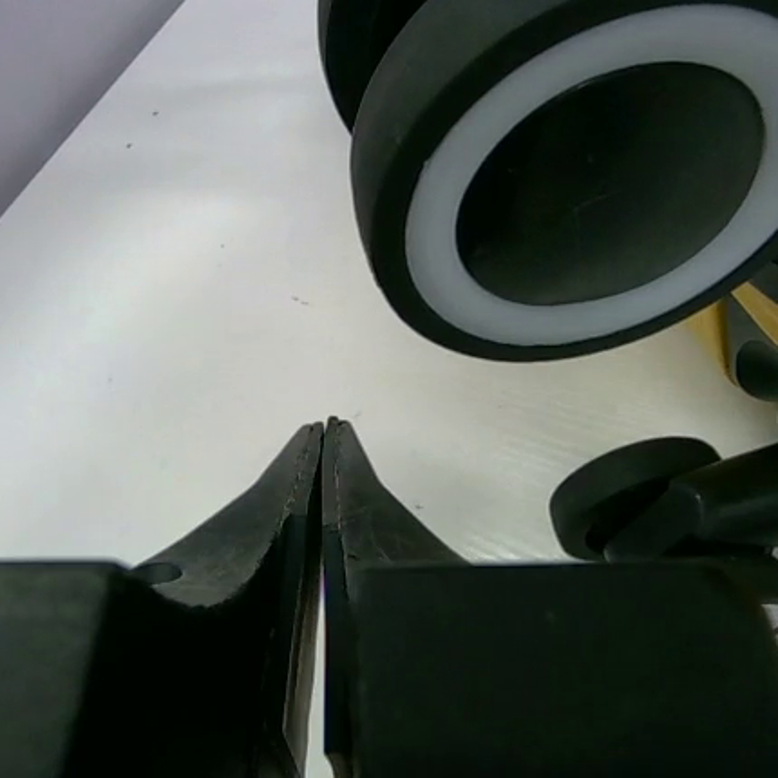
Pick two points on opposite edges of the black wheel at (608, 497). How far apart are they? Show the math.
Physical size ≈ 4.4 cm
Opposite edges: (558, 540), (680, 437)
Size in the image = √((680 − 558)² + (540 − 437)²) = 160 px
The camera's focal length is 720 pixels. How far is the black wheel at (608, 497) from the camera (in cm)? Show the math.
Distance from the camera = focal length × physical size / size in the image = 720 × 4.4 / 160 = 19.8 cm
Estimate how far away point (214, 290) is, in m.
0.411
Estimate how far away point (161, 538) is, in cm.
32.4
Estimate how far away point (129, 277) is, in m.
0.460
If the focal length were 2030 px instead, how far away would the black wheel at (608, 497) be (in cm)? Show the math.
Distance from the camera = focal length × physical size / size in the image = 2030 × 4.4 / 160 = 55.8 cm
